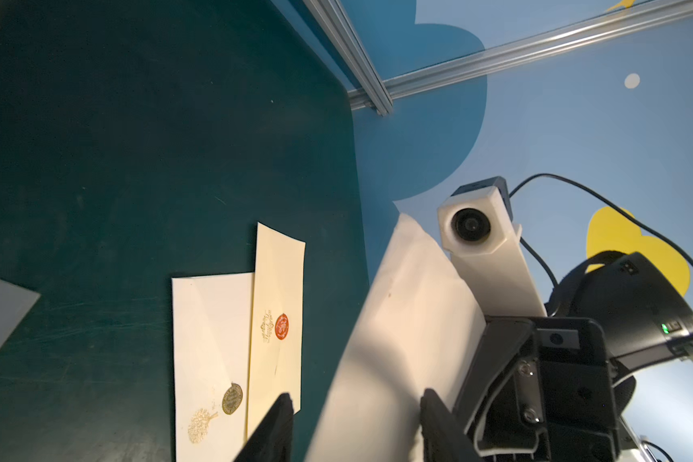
Left of the end effector or right of it, where's the paper at column 211, row 300? Left.
What would it take, sideways and vertically, for the arm to point at the gold seal at column 232, row 397, in inches? 4.8 in left and 6.2 in down.
From the tips of the fingers, how far is it to the red seal at column 280, row 326, in inches? 10.5 in.
Along the line the hand is pointing, how far ahead of the fingertips does the gold seal at column 232, row 397 lie, in inches? 4.1 in.
